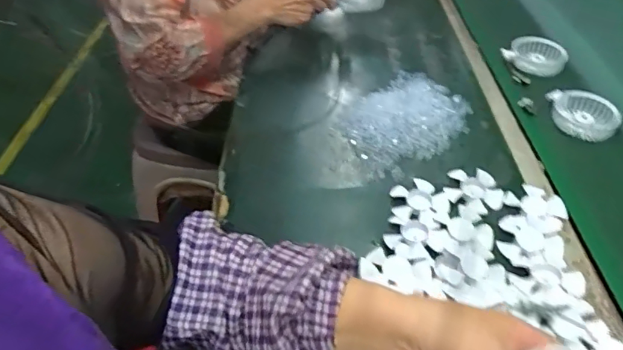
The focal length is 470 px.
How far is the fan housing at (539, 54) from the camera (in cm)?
85.6
